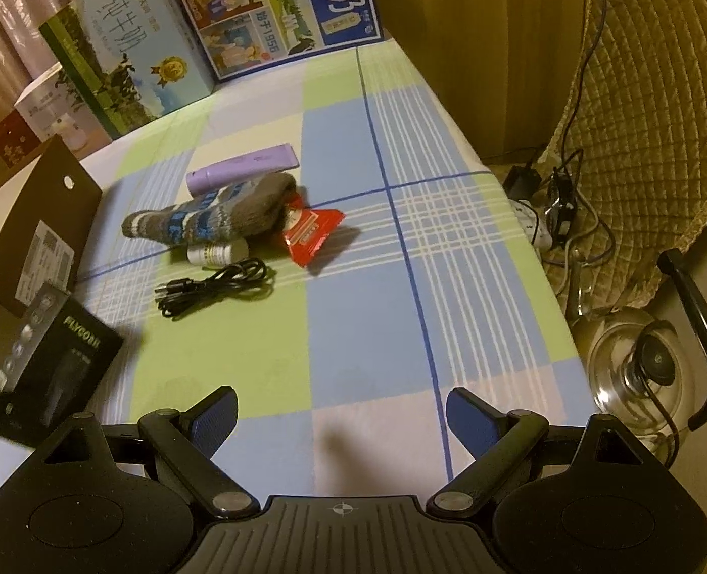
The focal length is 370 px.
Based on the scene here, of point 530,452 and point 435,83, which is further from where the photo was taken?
point 435,83

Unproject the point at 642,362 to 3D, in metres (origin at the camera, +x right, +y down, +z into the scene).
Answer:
(0.285, 0.070, 0.287)

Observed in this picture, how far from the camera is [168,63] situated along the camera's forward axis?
45.4 centimetres

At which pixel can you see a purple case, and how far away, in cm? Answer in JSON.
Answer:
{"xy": [242, 171], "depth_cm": 34.5}

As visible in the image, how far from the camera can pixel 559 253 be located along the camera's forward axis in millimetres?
604

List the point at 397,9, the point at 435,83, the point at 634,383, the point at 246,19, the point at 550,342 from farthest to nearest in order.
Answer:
1. the point at 435,83
2. the point at 397,9
3. the point at 246,19
4. the point at 634,383
5. the point at 550,342

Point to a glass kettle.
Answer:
(642, 377)

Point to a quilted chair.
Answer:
[647, 104]

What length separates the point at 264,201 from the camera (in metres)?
0.266

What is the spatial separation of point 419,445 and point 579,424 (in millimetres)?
95

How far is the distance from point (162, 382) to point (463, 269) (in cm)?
23.4

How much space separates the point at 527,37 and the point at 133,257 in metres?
0.800

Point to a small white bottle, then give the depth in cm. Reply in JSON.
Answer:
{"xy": [217, 254], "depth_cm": 28.0}

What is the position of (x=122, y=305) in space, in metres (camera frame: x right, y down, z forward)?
(-0.216, 0.016, 0.307)

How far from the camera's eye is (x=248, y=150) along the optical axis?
0.392 metres

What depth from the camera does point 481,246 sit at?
0.261 metres

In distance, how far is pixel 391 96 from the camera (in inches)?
15.64

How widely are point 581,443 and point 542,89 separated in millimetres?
882

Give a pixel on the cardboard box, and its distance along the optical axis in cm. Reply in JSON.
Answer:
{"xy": [25, 245], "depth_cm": 26.9}

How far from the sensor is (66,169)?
1.161 feet

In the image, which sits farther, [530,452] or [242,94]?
[242,94]

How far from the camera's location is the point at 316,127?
38.9cm

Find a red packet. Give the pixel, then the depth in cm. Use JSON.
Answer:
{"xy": [310, 232], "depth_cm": 27.2}
